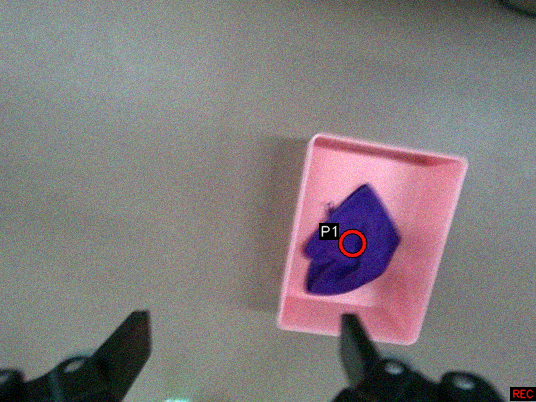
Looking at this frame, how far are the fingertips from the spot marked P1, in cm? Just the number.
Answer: 44.8
